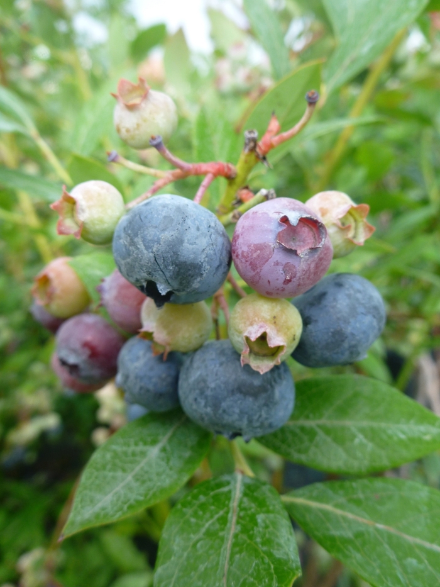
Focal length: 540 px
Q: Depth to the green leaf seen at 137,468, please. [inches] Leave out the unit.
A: 4
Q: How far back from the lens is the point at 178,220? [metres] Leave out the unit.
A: 0.07
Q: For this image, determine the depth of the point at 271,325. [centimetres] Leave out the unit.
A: 8
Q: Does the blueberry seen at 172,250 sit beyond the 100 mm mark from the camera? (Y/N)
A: N
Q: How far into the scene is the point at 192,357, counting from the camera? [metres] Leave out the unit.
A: 0.09
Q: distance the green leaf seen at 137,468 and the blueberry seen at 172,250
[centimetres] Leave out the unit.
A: 4
